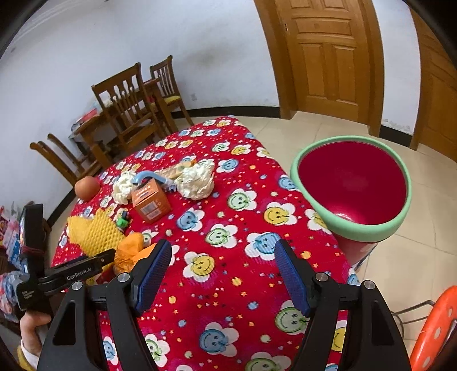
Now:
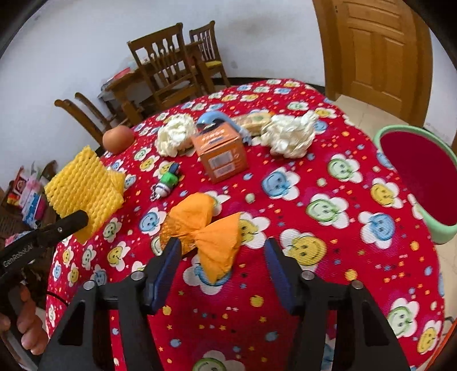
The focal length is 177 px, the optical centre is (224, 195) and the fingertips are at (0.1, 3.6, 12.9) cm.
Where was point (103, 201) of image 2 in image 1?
[79, 241]
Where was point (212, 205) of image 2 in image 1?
[141, 239]
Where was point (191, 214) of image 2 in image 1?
[130, 246]
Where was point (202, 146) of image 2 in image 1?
[136, 200]
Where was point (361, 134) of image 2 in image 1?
[269, 163]
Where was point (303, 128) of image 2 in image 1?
[199, 177]
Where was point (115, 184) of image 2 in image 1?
[87, 228]
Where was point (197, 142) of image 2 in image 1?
[134, 196]
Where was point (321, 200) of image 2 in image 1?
[217, 228]
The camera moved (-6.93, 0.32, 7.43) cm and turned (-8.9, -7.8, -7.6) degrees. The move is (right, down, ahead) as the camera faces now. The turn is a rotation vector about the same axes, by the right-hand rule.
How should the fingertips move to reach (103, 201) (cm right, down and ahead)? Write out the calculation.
Same point in image 1: (79, 241)
Lens distortion: too large to triangulate
Estimated depth ≈ 15.7 cm
Right of the camera ≈ -13.0 cm
Down from the camera ≈ 0.6 cm
From the fingertips = (right, down, depth) - fingertips = (-13.0, 0.6, 15.7) - (0.1, 3.6, 12.9) = (-13.1, -3.0, 2.8) cm
Would closing now pinch that exact spot? no
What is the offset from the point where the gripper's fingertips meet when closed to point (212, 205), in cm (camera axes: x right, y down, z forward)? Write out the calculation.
Same point in image 1: (141, 239)
Lens distortion: too large to triangulate
Estimated depth ≈ 13.9 cm
Right of the camera = (x - centre x) × depth / focal length = (212 - 224) × 13.9 / 177 = -0.9 cm
Down from the camera = (y - centre y) × depth / focal length = (205 - 195) × 13.9 / 177 = 0.8 cm
From the fingertips = (right, down, depth) - fingertips = (-0.9, 0.8, 13.9) - (0.1, 3.6, 12.9) = (-1.0, -2.8, 1.0) cm
Would closing now pinch that exact spot? no
